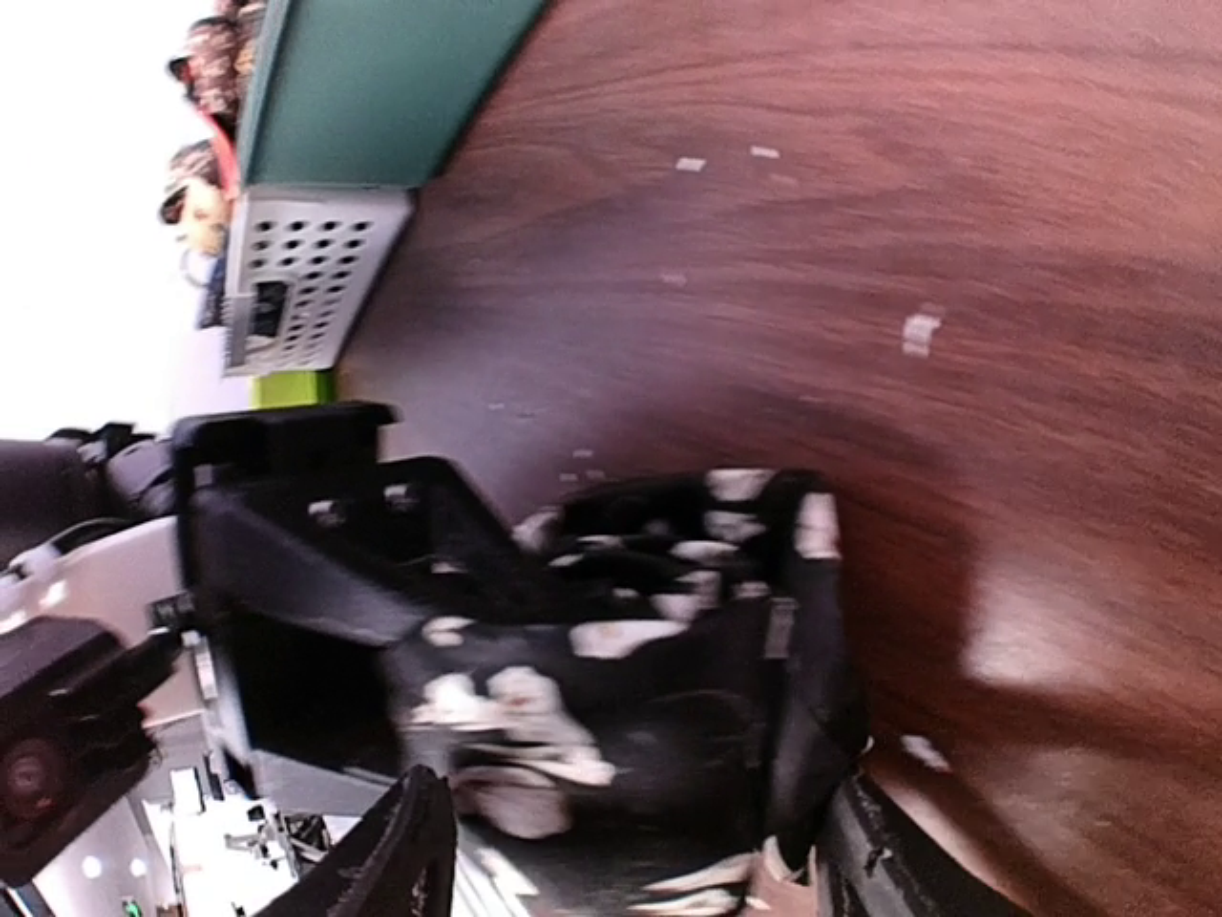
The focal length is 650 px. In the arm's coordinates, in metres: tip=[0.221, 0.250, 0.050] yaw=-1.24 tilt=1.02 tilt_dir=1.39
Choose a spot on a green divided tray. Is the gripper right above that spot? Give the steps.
Green divided tray: at (367, 86)
Where the gripper would land: (631, 801)
Offset right in the image ≈ -0.119 m
Offset up in the image ≈ 0.181 m
Image right, in the arm's axes = (cos(yaw), sin(yaw)) = (cos(-1.24), sin(-1.24)) = (0.325, -0.946)
Image up, in the arm's axes = (-sin(yaw), cos(yaw)) = (0.946, 0.325)
Move = offset right × image right + offset up × image up = -0.119 × (0.325, -0.946) + 0.181 × (0.946, 0.325) = (0.133, 0.171) m
Goal = tip + move = (0.221, 0.250) + (0.133, 0.171) = (0.354, 0.421) m
Distance to move = √(0.133² + 0.171²) = 0.217 m
Lined up (within 0.02 m)? 0.217 ≥ 0.02, so no
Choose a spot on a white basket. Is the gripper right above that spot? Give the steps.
White basket: at (312, 239)
Where the gripper would land: (631, 801)
Offset right in the image ≈ -0.226 m
Offset up in the image ≈ 0.161 m
Image right, in the arm's axes = (cos(yaw), sin(yaw)) = (cos(-1.24), sin(-1.24)) = (0.325, -0.946)
Image up, in the arm's axes = (-sin(yaw), cos(yaw)) = (0.946, 0.325)
Move = offset right × image right + offset up × image up = -0.226 × (0.325, -0.946) + 0.161 × (0.946, 0.325) = (0.079, 0.266) m
Goal = tip + move = (0.221, 0.250) + (0.079, 0.266) = (0.300, 0.516) m
Distance to move = √(0.079² + 0.266²) = 0.277 m
Lined up (within 0.02 m)? 0.277 ≥ 0.02, so no
